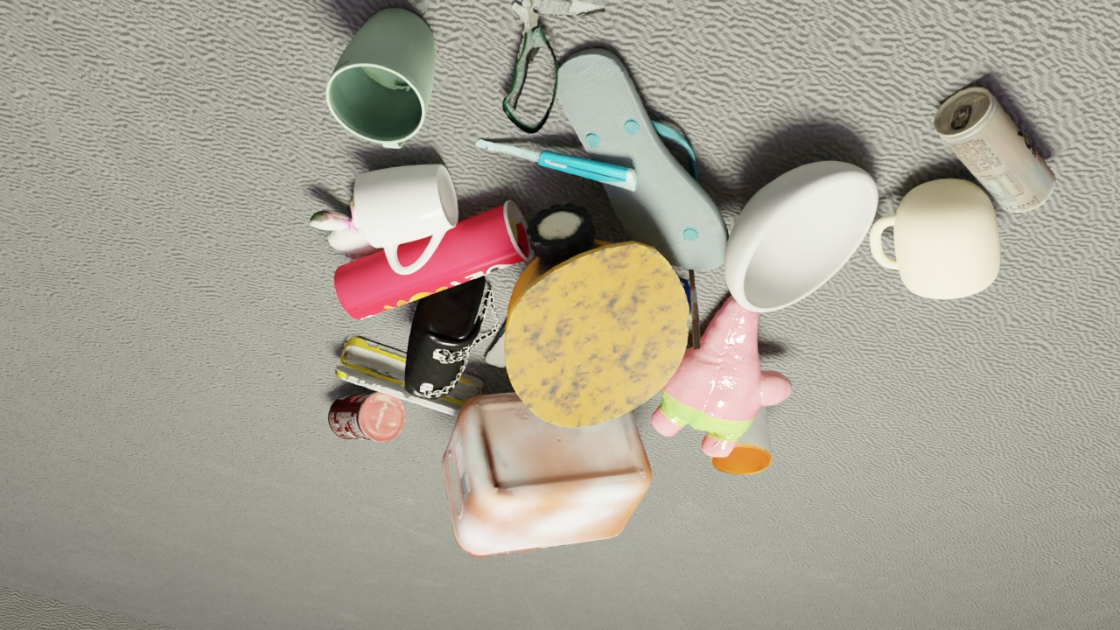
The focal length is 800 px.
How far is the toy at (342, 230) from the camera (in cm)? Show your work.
Edges: (320, 210), (363, 255)
Actual size ≈ 7.2 cm
Apparent size = √((363 − 320)² + (255 − 210)²) = 62 px
Depth = focal length × actual size ÷ apparent size = 800 × 7.2 ÷ 62 = 92.9 cm
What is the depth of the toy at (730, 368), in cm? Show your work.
Edges: (756, 312), (664, 436)
Actual size ≈ 19.6 cm
Apparent size = √((756 − 664)² + (436 − 312)²) = 154 px
Depth = focal length × actual size ÷ apparent size = 800 × 19.6 ÷ 154 = 101.8 cm
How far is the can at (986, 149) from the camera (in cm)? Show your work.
Edges: (951, 95), (1037, 208)
Actual size ≈ 13.3 cm
Apparent size = √((1037 − 951)² + (208 − 95)²) = 142 px
Depth = focal length × actual size ÷ apparent size = 800 × 13.3 ÷ 142 = 74.9 cm
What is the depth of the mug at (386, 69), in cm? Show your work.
Edges: (390, 7), (390, 148)
Actual size ≈ 12.7 cm
Apparent size = 148 − 7 = 141 px
Depth = focal length × actual size ÷ apparent size = 800 × 12.7 ÷ 141 = 72.1 cm
